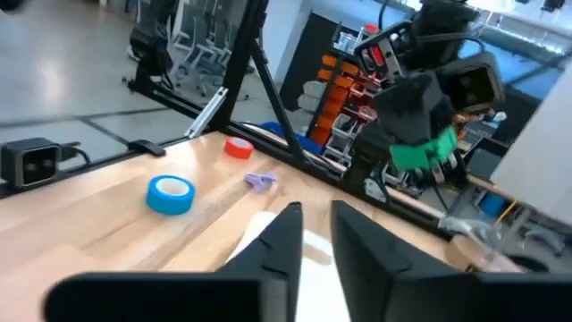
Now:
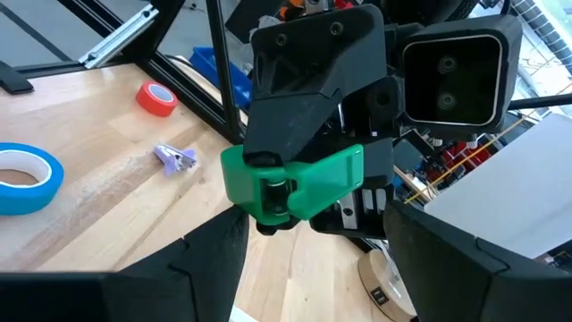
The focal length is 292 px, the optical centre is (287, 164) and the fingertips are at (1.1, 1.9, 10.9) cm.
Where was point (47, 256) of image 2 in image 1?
[198, 233]
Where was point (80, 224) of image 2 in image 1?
[211, 218]
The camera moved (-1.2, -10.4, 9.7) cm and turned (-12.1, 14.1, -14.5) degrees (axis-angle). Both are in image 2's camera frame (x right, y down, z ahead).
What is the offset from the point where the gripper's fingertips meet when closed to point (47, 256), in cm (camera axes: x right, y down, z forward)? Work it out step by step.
Same point in image 1: (198, 233)
Lens distortion: small
Without the rotation = (198, 233) rotated by (12.1, -14.1, 14.5) degrees = (106, 138)
Parallax in y = 138 - 256 = -118 px
Pixels from centre = 138 - 164 = -26 px
Depth = (focal length * move down - pixels from centre * move ahead) / parallax = (292 * (-10.4) - (-26) * 9.7) / (-118) = (-3036.8 - (-252.2)) / (-118) = -2784.6 / (-118) = 23.6 cm
Right of the camera: about -19.6 cm
Down from the camera: about 7.5 cm
From the fingertips = (right, down, depth) - fingertips = (-19.6, 7.5, 23.6) - (1.1, 1.9, 10.9) = (-20.7, 5.6, 12.7) cm
Would the fingertips close on that exact spot? no
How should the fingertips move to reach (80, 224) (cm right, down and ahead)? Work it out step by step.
Same point in image 1: (211, 218)
Lens distortion: small
Without the rotation = (211, 218) rotated by (12.1, -14.1, 14.5) degrees = (124, 126)
Parallax in y = 126 - 224 = -98 px
Pixels from centre = 126 - 164 = -38 px
Depth = (focal length * move down - pixels from centre * move ahead) / parallax = (292 * (-10.4) - (-38) * 9.7) / (-98) = (-3036.8 - (-368.6)) / (-98) = -2668.2 / (-98) = 27.2 cm
Right of the camera: about -19.5 cm
Down from the camera: about 5.7 cm
From the fingertips = (right, down, depth) - fingertips = (-19.5, 5.7, 27.2) - (1.1, 1.9, 10.9) = (-20.6, 3.8, 16.3) cm
Would the fingertips close on that exact spot? no
